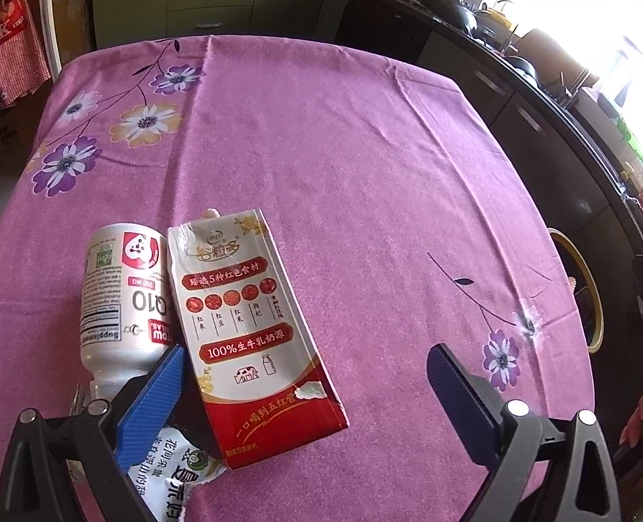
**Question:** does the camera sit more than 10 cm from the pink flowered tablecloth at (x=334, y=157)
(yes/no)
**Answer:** yes

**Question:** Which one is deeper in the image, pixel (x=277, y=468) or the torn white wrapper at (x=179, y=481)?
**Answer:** pixel (x=277, y=468)

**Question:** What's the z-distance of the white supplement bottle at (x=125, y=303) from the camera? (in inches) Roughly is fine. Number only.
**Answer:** 4

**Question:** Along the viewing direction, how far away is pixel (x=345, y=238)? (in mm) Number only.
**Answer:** 196

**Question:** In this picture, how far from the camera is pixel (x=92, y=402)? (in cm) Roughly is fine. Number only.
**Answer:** 6

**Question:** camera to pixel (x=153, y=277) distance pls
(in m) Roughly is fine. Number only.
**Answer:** 0.11

